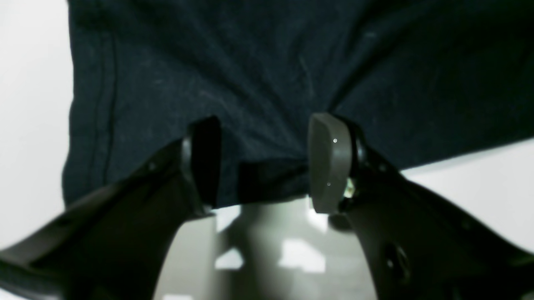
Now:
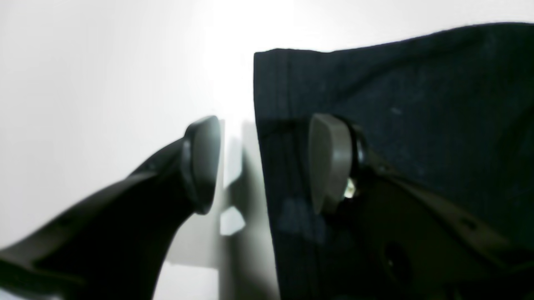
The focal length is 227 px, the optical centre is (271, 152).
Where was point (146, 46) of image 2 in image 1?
out of view
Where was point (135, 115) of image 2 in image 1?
out of view
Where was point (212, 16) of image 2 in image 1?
out of view
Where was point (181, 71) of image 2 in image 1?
out of view
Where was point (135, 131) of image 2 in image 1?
out of view
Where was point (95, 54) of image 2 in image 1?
out of view
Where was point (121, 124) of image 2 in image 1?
out of view
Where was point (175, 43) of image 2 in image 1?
out of view
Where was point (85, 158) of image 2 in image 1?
out of view
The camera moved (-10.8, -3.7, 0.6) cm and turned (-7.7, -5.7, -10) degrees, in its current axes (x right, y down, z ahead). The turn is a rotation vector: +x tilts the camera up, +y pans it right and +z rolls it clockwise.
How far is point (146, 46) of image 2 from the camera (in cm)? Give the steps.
Match in image 1: out of view, so can't triangulate
Depth by eye ~ 12.9 cm
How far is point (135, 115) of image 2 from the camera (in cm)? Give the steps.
Match in image 1: out of view, so can't triangulate
Depth by eye ~ 13.3 cm
